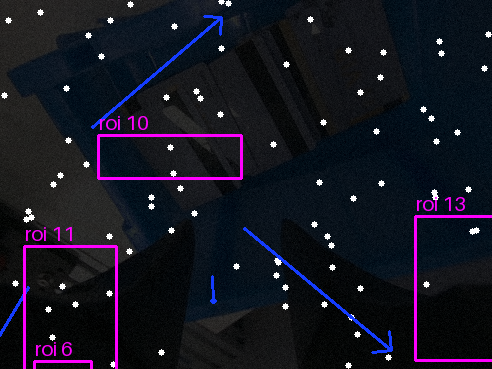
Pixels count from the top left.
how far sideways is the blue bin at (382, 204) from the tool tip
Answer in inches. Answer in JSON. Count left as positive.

{"left_in": -3.6}

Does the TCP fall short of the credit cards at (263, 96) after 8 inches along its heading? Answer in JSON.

{"result": false}

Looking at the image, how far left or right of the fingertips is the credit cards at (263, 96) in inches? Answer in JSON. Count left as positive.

{"left_in": -0.8}

